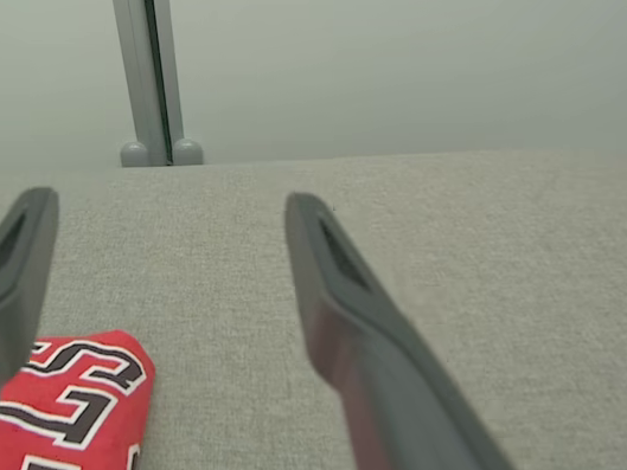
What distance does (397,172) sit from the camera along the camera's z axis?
0.442 meters

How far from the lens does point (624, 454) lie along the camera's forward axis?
0.261 metres

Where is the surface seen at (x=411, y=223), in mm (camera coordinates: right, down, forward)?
(58, -9, 380)

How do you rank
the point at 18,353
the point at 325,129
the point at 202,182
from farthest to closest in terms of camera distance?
the point at 325,129 > the point at 202,182 > the point at 18,353

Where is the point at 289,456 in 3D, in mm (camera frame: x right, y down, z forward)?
(-11, 88, 244)

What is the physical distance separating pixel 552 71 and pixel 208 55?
0.393 meters

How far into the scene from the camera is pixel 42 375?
0.722 ft

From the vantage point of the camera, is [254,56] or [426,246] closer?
[426,246]

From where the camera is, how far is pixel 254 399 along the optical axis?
10.33 inches

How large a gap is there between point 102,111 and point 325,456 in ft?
1.891

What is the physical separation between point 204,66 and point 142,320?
452 mm

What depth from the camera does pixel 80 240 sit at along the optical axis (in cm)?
35.0

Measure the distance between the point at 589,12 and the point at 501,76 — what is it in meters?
0.105

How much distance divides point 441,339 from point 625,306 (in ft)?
0.323

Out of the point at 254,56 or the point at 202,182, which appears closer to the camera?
the point at 202,182

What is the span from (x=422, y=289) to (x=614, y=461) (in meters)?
0.108

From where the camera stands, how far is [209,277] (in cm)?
32.5

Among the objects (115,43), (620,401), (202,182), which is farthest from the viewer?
(115,43)

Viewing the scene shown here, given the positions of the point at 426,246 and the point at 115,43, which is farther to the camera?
the point at 115,43

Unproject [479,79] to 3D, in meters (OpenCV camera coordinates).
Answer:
(0.187, -0.182, 0.711)

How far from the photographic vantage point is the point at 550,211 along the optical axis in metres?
0.400

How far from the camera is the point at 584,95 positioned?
73.4cm

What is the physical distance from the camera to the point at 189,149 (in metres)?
0.733
